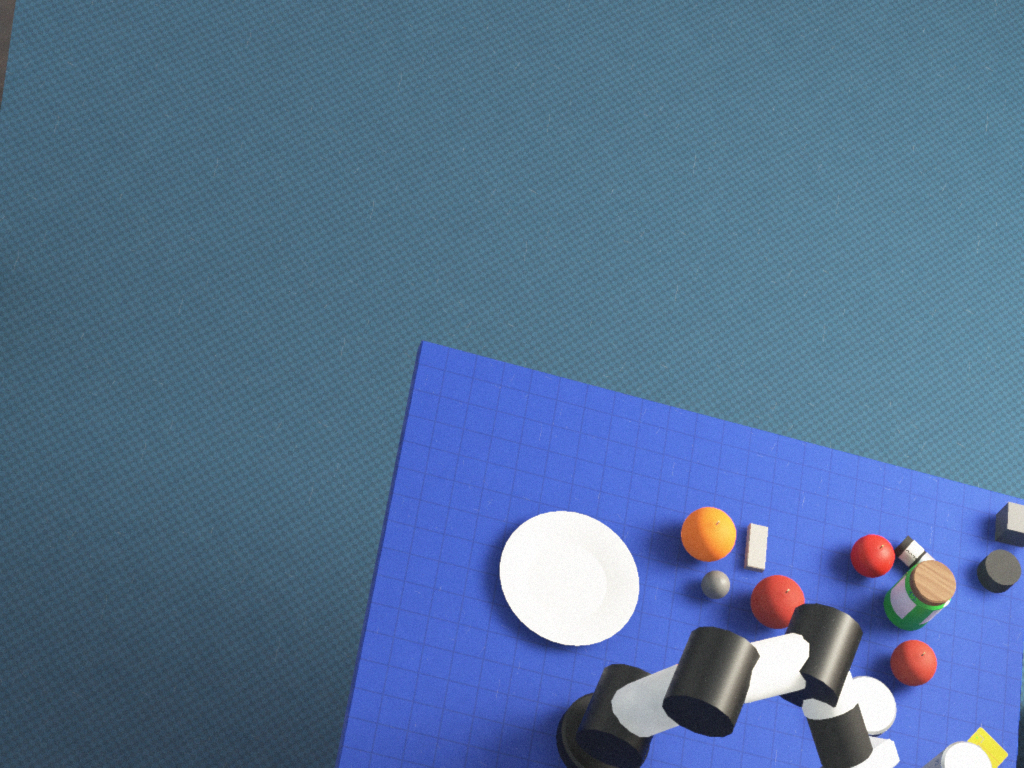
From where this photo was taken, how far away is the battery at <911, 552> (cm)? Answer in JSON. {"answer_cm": 358}
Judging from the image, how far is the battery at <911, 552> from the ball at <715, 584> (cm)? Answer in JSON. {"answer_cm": 31}
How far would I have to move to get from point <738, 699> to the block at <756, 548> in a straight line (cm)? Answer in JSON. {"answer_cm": 51}
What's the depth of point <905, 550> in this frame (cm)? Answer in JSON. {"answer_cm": 358}
